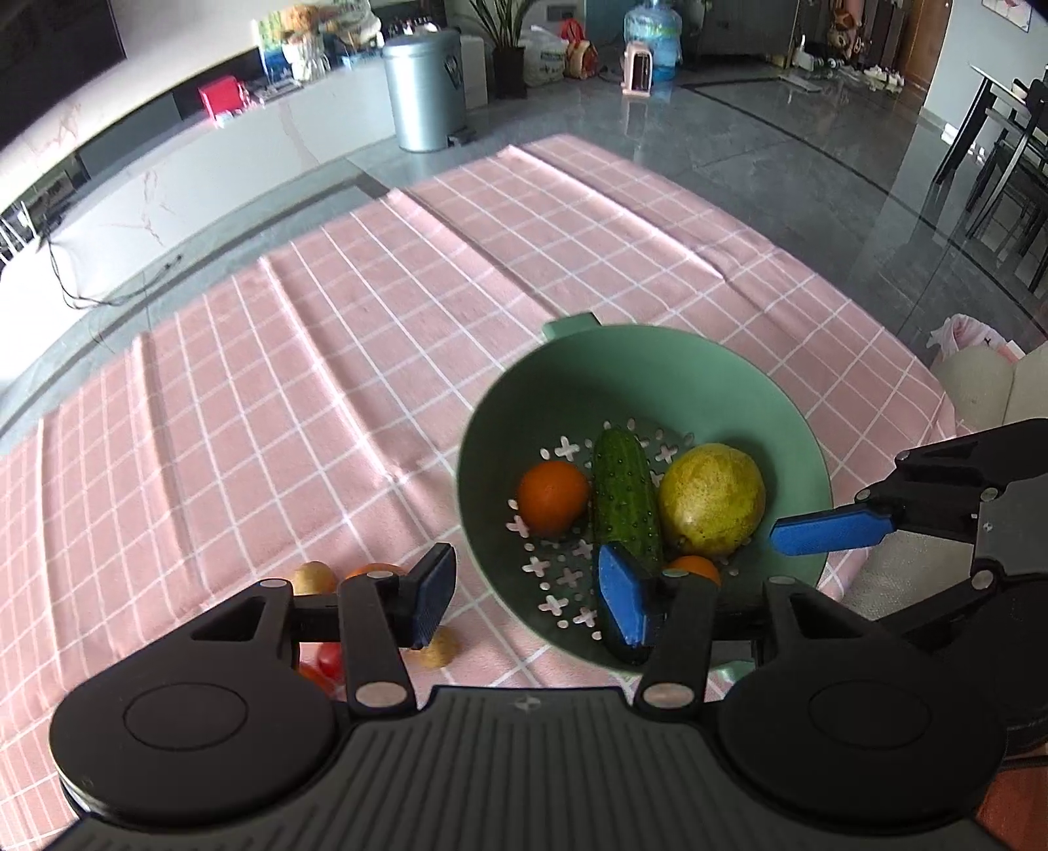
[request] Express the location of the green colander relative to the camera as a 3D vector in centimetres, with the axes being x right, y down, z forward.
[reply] (9.1, -3.3, 30.6)
